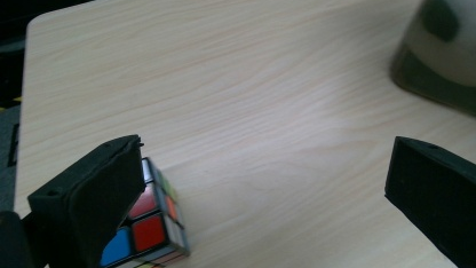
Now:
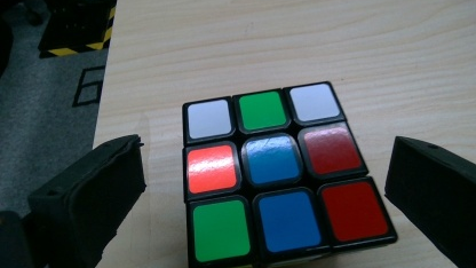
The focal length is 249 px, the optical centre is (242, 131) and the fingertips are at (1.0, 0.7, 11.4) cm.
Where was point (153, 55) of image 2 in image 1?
[60, 134]
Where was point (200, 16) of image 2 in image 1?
[95, 94]
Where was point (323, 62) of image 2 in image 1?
[186, 119]
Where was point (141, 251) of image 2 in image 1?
out of view
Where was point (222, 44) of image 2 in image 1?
[113, 116]
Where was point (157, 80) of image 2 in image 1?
[63, 156]
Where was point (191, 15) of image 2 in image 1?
[88, 94]
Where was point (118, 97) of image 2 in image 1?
[31, 177]
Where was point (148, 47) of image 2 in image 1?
[55, 128]
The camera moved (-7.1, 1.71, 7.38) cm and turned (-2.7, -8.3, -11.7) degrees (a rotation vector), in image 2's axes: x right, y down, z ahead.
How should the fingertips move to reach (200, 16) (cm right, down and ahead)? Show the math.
In image 1: (95, 94)
Lens distortion: small
With the camera's turn undone = (95, 94) rotated by (2.7, 8.3, 11.7) degrees = (149, 61)
Shift in x = 149 - 200 = -51 px
Pixels from centre = 149 - 242 = -93 px
Depth = (focal length * move right - pixels from centre * move ahead) / shift = (249 * (-7.1) - (-93) * 7.38) / (-51) = (-1767.9 - (-686.34)) / (-51) = -1081.56 / (-51) = 21.2 cm
Right of the camera = (x - centre x) * depth / focal length = (200 - 242) * 21.2 / 249 = -3.6 cm
Down from the camera = (y - centre y) * depth / focal length = (16 - 131) * 21.2 / 249 = -9.8 cm
Offset = (right, down, depth) - fingertips = (-3.6, -9.8, 21.2) - (1.0, 0.7, 11.4) = (-4.6, -10.5, 9.8) cm
Between the fingers? no
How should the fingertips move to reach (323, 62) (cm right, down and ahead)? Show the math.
In image 1: (186, 119)
Lens distortion: small
With the camera's turn undone = (186, 119) rotated by (2.7, 8.3, 11.7) degrees = (227, 100)
Shift in x = 227 - 323 = -96 px
Pixels from centre = 227 - 242 = -15 px
Depth = (focal length * move right - pixels from centre * move ahead) / shift = (249 * (-7.1) - (-15) * 7.38) / (-96) = (-1767.9 - (-110.7)) / (-96) = -1657.2 / (-96) = 17.3 cm
Right of the camera = (x - centre x) * depth / focal length = (323 - 242) * 17.3 / 249 = 5.6 cm
Down from the camera = (y - centre y) * depth / focal length = (62 - 131) * 17.3 / 249 = -4.8 cm
Offset = (right, down, depth) - fingertips = (5.6, -4.8, 17.3) - (1.0, 0.7, 11.4) = (4.6, -5.5, 5.9) cm
Between the fingers? no
